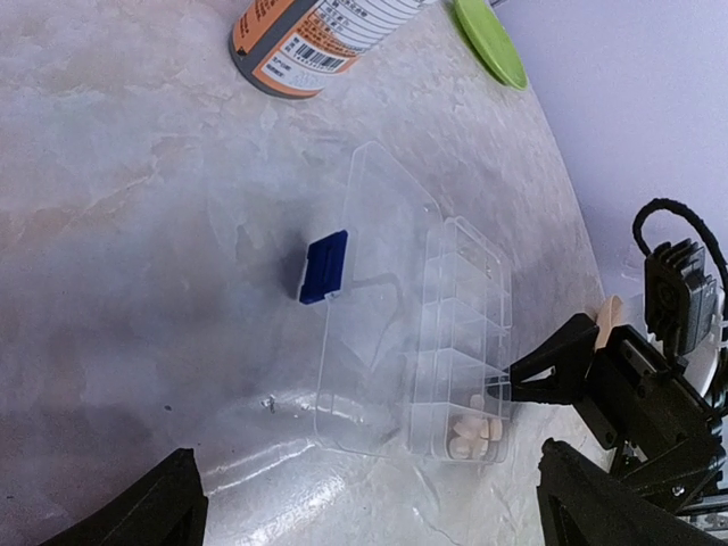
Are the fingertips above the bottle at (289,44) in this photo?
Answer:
no
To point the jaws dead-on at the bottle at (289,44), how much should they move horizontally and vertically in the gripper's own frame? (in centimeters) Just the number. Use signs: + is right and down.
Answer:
[-3.0, -10.6]
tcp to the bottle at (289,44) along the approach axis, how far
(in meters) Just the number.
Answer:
0.098
